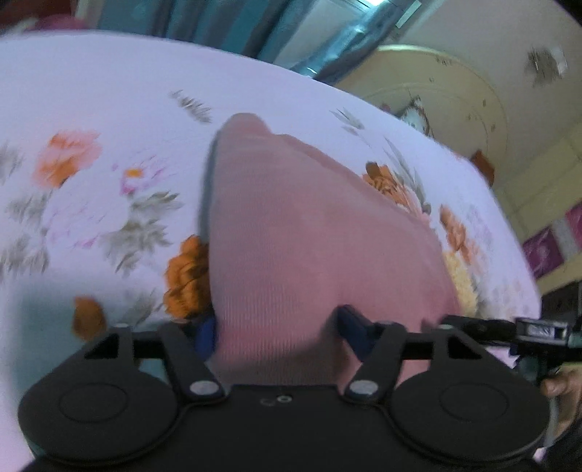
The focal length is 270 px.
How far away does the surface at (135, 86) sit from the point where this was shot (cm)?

about 21.2 centimeters

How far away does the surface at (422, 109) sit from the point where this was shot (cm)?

about 125.2 centimeters

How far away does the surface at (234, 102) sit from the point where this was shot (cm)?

about 26.7 centimeters

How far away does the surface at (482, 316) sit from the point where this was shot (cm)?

about 31.8 centimeters

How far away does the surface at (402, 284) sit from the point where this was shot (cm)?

about 19.3 centimeters

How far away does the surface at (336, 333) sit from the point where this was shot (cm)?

about 13.6 centimeters

